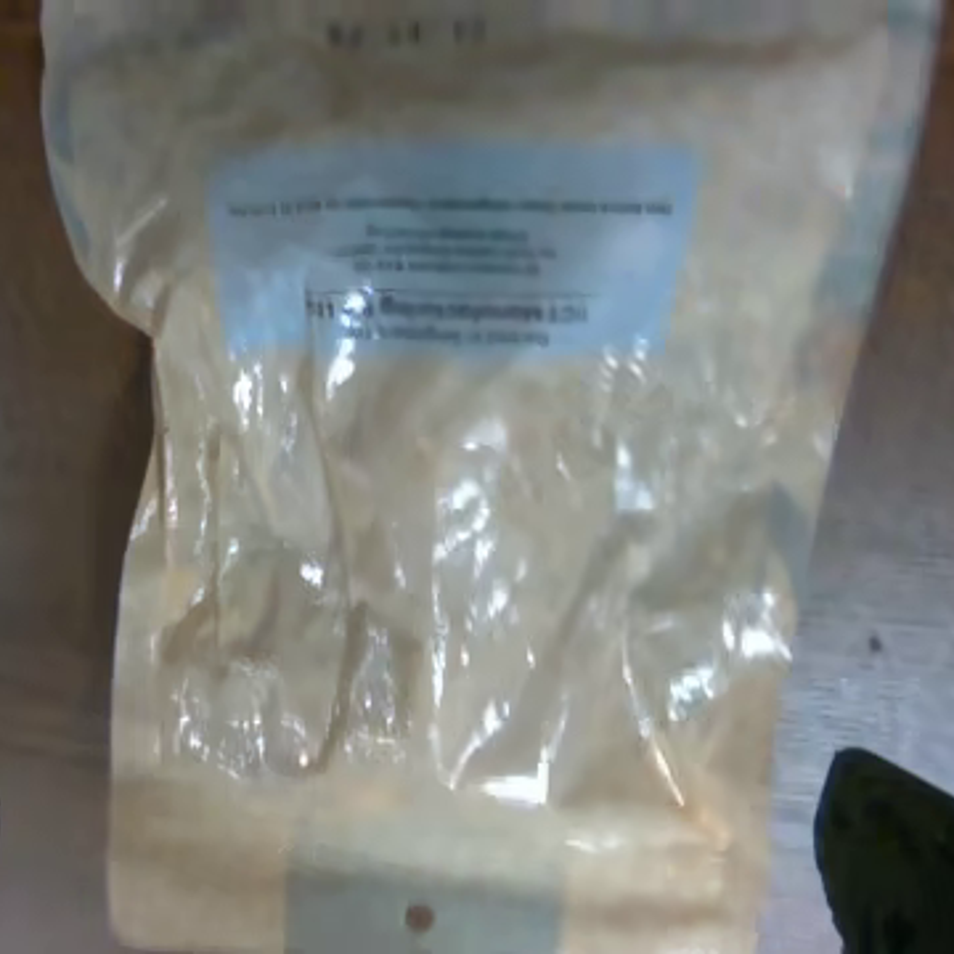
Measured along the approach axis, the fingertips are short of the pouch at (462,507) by 9 cm.
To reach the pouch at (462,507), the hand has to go right.
